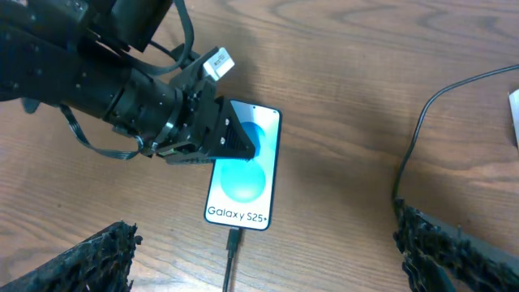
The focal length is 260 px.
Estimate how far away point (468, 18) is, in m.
0.415
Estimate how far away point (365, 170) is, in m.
0.326
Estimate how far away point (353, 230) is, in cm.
29.9
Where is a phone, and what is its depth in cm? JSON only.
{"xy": [240, 195], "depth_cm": 30.9}
